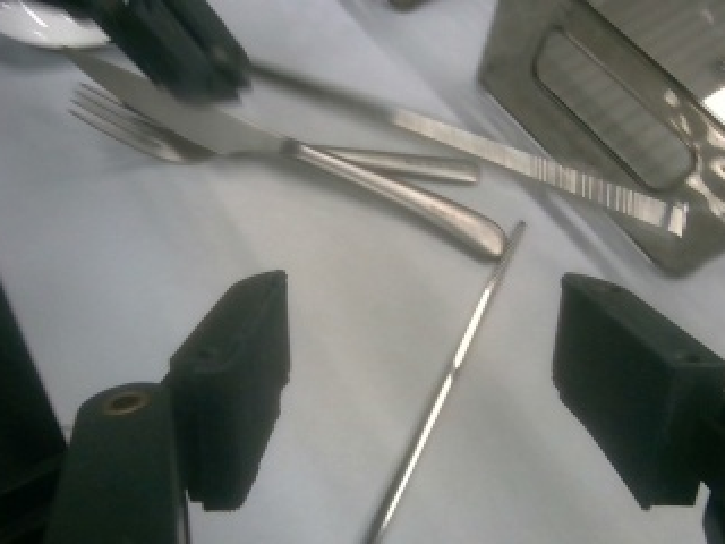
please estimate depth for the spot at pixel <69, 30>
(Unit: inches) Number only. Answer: 10.4
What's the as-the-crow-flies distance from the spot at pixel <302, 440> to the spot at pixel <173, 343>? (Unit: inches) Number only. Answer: 2.7
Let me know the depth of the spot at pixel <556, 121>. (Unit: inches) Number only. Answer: 9.2
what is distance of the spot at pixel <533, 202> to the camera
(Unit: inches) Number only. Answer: 9.5
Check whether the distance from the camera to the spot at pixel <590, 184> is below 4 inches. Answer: no
